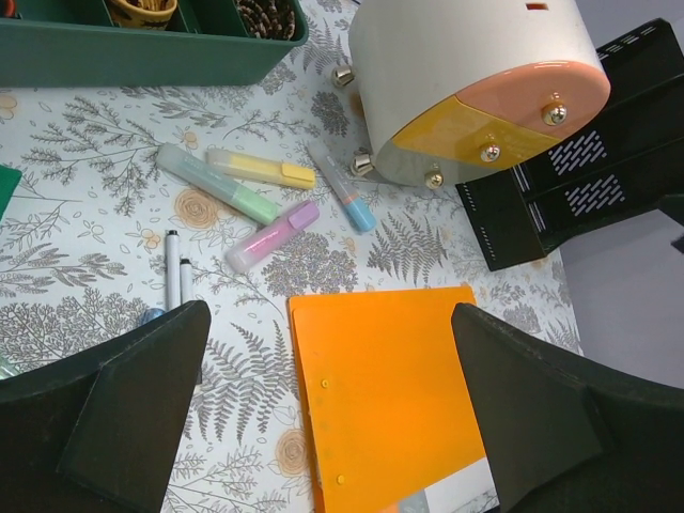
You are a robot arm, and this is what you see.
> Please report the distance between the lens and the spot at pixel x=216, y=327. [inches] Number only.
14.3
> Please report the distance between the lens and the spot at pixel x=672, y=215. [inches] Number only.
15.5
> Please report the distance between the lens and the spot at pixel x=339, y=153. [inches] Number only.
20.2
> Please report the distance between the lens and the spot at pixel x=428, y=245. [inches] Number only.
22.5
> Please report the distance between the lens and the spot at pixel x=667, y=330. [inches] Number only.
28.1
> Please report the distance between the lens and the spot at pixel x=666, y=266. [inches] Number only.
28.4
